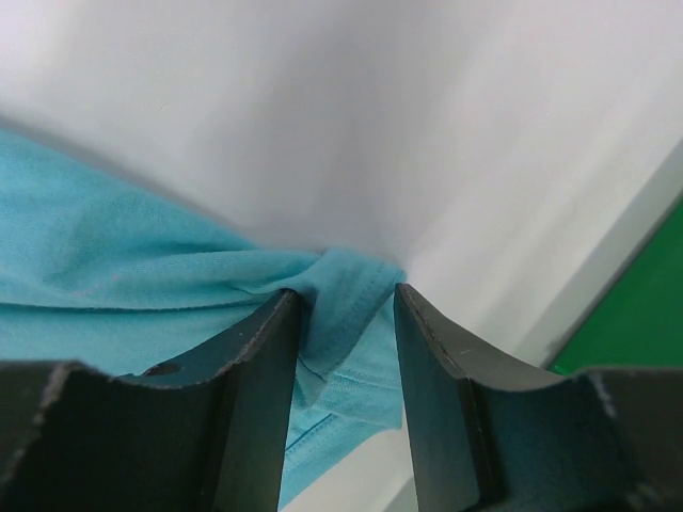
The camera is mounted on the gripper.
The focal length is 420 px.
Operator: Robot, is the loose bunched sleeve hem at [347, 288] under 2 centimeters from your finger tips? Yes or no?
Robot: Yes
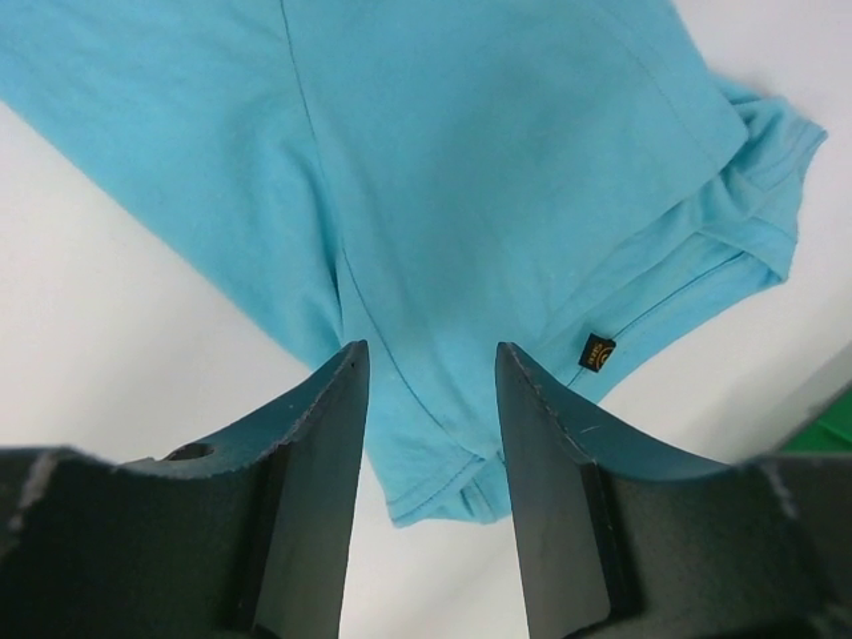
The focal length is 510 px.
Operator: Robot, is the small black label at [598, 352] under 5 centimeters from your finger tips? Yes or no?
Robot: No
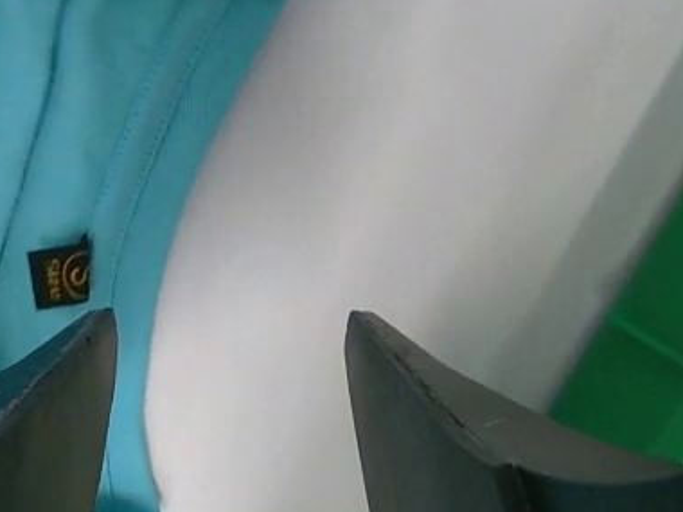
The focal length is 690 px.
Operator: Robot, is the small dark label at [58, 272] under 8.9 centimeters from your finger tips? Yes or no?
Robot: Yes
